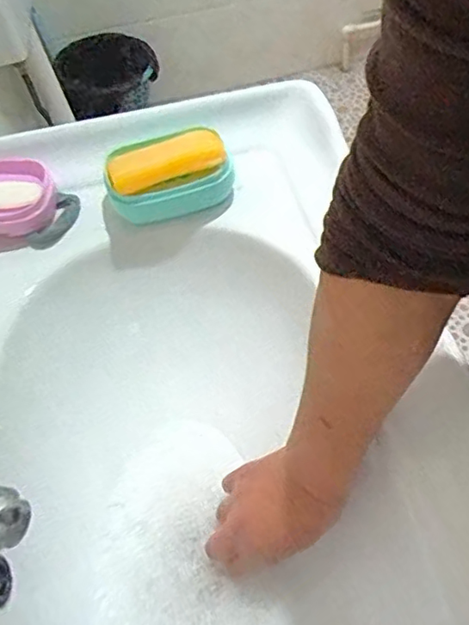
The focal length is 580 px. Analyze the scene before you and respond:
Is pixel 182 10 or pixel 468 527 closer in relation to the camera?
pixel 468 527

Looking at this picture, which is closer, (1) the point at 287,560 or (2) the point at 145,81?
(1) the point at 287,560

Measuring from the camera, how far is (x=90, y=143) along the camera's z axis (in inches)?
22.74

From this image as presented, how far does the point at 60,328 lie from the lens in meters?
0.537

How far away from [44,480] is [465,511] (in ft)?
1.109

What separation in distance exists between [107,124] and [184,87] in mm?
1536

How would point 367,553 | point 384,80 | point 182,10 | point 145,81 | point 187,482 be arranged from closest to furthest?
point 384,80 < point 367,553 < point 187,482 < point 145,81 < point 182,10

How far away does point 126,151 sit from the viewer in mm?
541

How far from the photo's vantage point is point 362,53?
1.835 meters

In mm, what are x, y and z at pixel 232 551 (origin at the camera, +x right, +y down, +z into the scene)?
(0, 183, 470)

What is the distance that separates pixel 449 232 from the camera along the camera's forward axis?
0.257m

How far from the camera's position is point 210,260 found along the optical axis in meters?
0.568

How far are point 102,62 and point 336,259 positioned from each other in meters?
1.344

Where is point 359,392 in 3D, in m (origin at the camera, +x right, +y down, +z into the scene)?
(0.076, 0.048, 0.354)

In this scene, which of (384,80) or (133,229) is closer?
(384,80)

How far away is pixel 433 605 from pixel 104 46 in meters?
1.459

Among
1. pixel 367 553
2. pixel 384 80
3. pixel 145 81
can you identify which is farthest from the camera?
pixel 145 81

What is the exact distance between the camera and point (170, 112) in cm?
58.5

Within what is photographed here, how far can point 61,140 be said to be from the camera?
0.570 metres

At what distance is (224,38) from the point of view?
6.349ft

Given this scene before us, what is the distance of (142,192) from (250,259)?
0.418 ft

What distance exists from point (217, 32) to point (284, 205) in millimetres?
1581

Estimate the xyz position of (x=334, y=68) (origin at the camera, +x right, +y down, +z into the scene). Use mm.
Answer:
(332, -814, 1826)
